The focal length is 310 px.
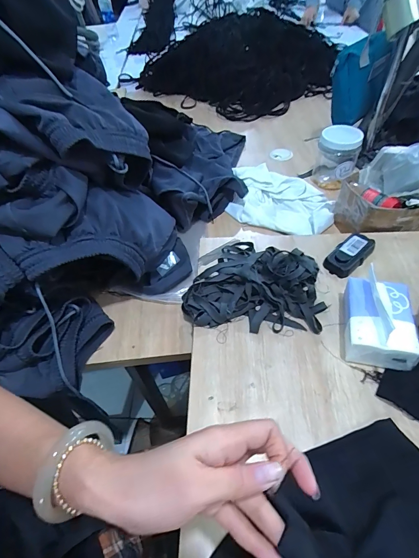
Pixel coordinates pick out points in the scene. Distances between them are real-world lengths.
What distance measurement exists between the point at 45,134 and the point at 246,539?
490 millimetres

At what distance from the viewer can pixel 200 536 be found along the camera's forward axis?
0.348 metres

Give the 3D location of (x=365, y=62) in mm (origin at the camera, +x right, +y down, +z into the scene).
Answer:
(363, -502, 728)

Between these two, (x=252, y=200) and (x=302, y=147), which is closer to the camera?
(x=252, y=200)

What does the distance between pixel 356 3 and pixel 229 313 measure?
1.941m

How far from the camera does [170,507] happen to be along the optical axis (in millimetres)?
191

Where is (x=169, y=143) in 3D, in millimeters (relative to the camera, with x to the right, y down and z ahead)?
(-87, -297, 686)

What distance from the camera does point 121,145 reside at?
486 mm

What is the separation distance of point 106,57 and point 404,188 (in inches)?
60.51

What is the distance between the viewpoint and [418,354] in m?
0.408

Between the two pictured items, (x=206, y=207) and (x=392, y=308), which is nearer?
(x=392, y=308)

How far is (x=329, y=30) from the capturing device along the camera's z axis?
1.702 metres

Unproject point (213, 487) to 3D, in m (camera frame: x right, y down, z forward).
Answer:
(0.003, 0.129, 0.195)

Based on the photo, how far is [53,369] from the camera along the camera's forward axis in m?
0.487

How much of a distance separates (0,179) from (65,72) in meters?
0.206

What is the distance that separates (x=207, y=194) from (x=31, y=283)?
0.406m

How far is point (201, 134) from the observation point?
858mm

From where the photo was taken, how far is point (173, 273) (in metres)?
0.622

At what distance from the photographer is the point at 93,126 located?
0.461 meters

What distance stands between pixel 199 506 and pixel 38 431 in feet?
0.476

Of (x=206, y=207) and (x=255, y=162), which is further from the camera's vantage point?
(x=255, y=162)

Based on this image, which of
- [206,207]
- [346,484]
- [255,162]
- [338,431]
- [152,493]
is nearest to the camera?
[152,493]

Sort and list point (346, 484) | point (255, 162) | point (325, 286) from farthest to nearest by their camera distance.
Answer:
point (255, 162) → point (325, 286) → point (346, 484)
